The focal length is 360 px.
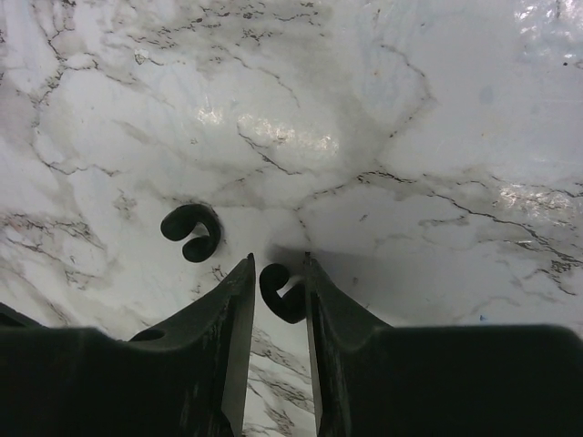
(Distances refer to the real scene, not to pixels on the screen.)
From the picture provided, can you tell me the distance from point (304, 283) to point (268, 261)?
19mm

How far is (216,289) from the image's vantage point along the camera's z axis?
0.110m

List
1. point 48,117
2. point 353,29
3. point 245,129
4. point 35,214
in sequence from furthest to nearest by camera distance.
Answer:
point 35,214
point 48,117
point 245,129
point 353,29

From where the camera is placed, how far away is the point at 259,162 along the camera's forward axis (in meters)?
0.141

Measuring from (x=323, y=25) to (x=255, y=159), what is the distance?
5.4 centimetres

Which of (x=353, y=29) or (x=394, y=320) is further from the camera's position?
(x=394, y=320)

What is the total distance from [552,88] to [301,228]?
0.093 m

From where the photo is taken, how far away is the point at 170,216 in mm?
158

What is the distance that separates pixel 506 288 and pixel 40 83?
218 mm

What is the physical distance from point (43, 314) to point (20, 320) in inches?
1.55

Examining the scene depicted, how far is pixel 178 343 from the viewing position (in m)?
0.067

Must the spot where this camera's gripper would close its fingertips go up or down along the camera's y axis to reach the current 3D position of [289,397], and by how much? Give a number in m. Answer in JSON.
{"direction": "down", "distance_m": 0.079}

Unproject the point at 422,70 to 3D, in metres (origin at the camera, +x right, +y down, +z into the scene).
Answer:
(0.039, -0.045, 0.107)

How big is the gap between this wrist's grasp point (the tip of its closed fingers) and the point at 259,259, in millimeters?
17

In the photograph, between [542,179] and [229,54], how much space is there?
111 millimetres

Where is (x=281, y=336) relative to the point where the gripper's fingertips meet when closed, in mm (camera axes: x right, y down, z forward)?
(0, 38, 30)

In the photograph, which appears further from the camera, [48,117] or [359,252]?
[48,117]

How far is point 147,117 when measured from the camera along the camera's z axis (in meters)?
0.152

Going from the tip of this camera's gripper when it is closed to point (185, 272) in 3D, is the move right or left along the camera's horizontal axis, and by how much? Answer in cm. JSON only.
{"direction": "left", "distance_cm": 5.0}

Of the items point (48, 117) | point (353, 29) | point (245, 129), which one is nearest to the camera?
point (353, 29)

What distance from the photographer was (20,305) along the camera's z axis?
27.3cm

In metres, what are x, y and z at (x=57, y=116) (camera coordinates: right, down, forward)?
(-0.114, -0.051, 0.171)

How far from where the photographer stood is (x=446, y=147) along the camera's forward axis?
0.372ft

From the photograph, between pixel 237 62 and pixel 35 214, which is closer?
pixel 237 62

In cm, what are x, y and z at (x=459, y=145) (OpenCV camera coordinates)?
(5.2, -2.4, 11.2)

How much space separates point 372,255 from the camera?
0.459ft

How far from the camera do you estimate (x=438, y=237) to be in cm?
12.7
